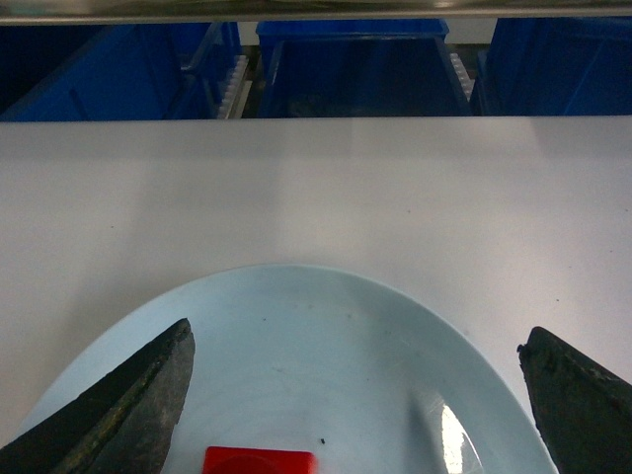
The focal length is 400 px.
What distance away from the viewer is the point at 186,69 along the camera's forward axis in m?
0.688

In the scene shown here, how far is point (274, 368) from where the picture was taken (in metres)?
0.158

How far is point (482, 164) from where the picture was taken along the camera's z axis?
0.223 metres

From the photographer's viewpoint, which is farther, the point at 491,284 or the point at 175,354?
the point at 491,284

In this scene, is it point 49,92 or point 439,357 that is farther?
point 49,92

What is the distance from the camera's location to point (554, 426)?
0.088 m

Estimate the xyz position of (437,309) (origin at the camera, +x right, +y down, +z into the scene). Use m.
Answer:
(0.051, 0.028, 0.172)

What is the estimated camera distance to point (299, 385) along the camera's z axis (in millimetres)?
155

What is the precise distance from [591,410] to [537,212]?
148 mm

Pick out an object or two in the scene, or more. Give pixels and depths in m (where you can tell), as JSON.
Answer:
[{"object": "red block", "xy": [259, 460]}, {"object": "plate", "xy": [326, 355], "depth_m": 0.160}]

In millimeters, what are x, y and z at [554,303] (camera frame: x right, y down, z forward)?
(104, 26, 176)

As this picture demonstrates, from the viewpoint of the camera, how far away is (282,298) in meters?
0.170

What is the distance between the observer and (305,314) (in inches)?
6.64

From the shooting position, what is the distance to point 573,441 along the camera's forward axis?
0.082 meters

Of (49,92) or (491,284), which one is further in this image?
(49,92)

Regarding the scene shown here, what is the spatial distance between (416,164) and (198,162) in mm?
125

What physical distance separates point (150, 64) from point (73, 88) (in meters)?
0.202

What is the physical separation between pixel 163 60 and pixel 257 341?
0.611 meters
